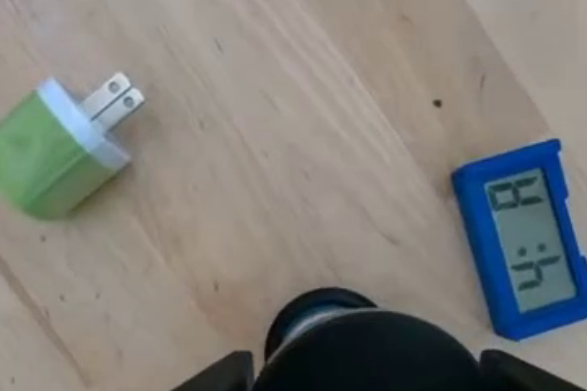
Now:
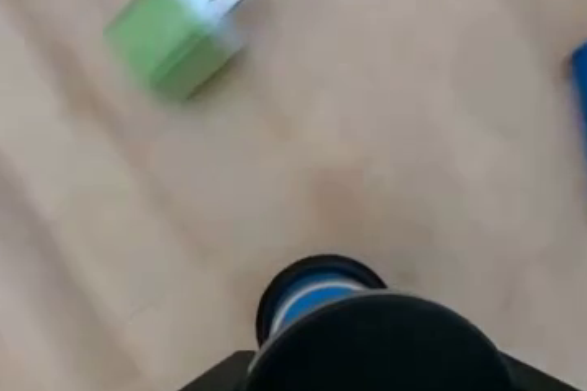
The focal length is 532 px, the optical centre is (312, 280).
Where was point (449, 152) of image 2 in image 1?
[341, 266]
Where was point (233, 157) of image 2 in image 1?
[118, 273]
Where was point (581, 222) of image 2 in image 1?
[470, 332]
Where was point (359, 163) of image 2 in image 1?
[251, 278]
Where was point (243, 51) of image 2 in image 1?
[128, 169]
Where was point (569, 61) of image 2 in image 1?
[450, 178]
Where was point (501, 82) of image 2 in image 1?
[387, 198]
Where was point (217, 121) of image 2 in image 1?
[100, 236]
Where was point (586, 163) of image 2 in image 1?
[472, 275]
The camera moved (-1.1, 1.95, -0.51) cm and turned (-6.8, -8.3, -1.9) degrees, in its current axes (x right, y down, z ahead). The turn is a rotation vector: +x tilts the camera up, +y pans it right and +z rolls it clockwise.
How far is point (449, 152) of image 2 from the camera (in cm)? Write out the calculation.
Same point in image 1: (341, 266)
Lens distortion: small
Without the rotation = (341, 266) rotated by (6.8, 8.3, 1.9) degrees = (422, 204)
Parallax in y = 204 - 152 = 52 px
Pixels from centre = 204 - 280 = -76 px
Depth = (focal length × move down - pixels from centre × move ahead) / parallax = (532 × 1.95 - (-76) × (-0.51)) / 52 = (1037.4 - 38.76) / 52 = 998.64 / 52 = 19.2 cm
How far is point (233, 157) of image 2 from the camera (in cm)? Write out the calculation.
Same point in image 1: (118, 273)
Lens distortion: small
Without the rotation = (118, 273) rotated by (6.8, 8.3, 1.9) degrees = (202, 206)
Parallax in y = 206 - 157 = 49 px
Pixels from centre = 206 - 280 = -74 px
Depth = (focal length × move down - pixels from centre × move ahead) / parallax = (532 × 1.95 - (-74) × (-0.51)) / 49 = (1037.4 - 37.74) / 49 = 999.66 / 49 = 20.4 cm
